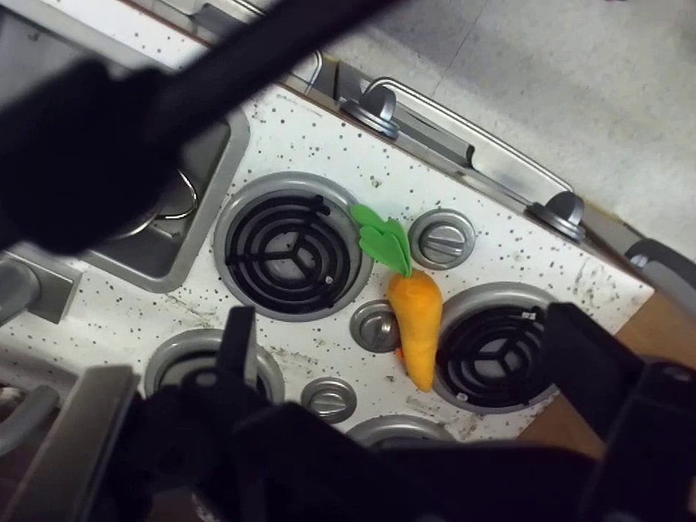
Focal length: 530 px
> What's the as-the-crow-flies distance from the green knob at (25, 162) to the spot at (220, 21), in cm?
no green knob visible
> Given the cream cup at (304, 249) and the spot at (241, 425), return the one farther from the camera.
no cream cup visible
